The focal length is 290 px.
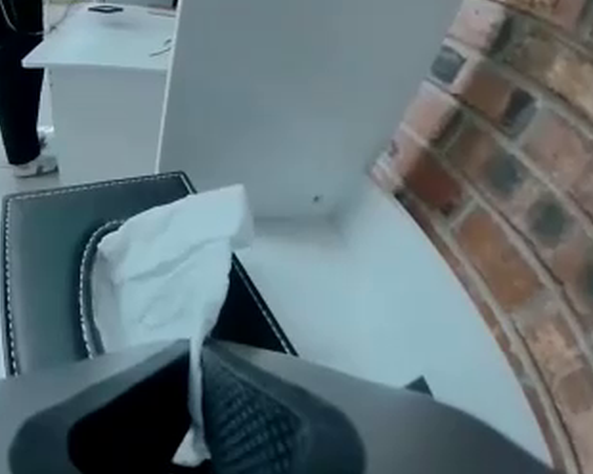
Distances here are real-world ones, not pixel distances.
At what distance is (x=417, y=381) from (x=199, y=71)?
1.034 feet

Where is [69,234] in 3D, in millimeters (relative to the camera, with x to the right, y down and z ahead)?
(-113, 1, 117)

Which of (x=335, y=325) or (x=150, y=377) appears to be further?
(x=335, y=325)

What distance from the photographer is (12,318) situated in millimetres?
82

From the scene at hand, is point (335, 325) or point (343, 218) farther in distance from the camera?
point (343, 218)

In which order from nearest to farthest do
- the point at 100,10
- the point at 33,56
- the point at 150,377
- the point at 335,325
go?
the point at 150,377 → the point at 335,325 → the point at 33,56 → the point at 100,10

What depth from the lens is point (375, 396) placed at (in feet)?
0.256

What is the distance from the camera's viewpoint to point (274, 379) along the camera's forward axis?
0.265 feet

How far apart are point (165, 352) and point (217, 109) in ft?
0.582

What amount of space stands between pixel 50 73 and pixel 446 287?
85.2 centimetres

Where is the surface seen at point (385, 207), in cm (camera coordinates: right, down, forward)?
(9.5, -3.0, 31.9)

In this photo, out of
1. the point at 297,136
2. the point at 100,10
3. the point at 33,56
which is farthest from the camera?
the point at 100,10

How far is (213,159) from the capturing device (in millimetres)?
236

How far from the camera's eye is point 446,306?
270 mm

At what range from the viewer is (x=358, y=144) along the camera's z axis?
29.7 centimetres

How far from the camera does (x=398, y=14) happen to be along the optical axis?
20.1 cm

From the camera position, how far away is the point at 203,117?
0.202 metres

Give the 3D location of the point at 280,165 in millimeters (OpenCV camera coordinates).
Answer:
(-14, -68, 274)

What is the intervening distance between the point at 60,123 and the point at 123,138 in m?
0.187

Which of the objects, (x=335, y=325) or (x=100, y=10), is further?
(x=100, y=10)

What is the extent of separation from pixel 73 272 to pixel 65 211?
4.1cm

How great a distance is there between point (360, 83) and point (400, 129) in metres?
0.158

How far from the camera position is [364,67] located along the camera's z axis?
0.227 meters
